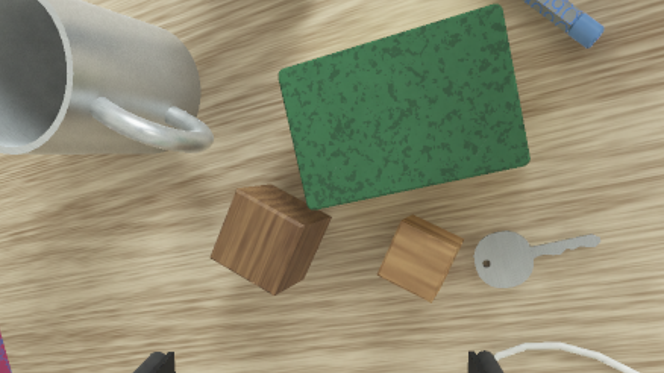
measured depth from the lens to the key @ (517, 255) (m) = 0.251
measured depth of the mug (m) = 0.219
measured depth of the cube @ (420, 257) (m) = 0.238
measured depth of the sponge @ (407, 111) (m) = 0.220
